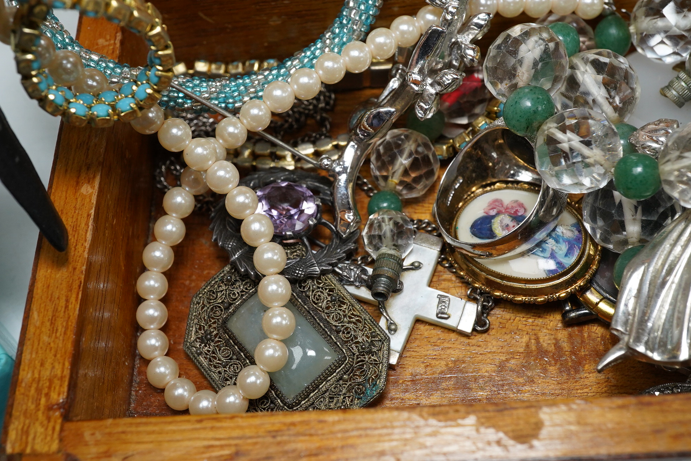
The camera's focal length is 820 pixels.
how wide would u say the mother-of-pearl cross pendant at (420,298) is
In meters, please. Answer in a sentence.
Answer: A grasp on the mother-of-pearl cross pendant at (420,298) requires a jaw opening of about 0.03 meters.
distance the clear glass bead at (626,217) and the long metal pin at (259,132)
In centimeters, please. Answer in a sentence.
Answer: In the real scene, the clear glass bead at (626,217) and the long metal pin at (259,132) are separated by 8 centimeters, point to point.
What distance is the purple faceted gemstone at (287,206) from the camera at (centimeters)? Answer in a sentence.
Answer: The purple faceted gemstone at (287,206) lies at roughly 18 centimeters from the camera.
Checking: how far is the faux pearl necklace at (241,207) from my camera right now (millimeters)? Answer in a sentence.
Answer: The depth of the faux pearl necklace at (241,207) is 169 millimeters.
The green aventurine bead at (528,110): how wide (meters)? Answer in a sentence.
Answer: The estimated width of the green aventurine bead at (528,110) is 0.01 meters.
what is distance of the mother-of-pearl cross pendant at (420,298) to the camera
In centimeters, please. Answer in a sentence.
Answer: The mother-of-pearl cross pendant at (420,298) has a depth from the camera of 17 centimeters.
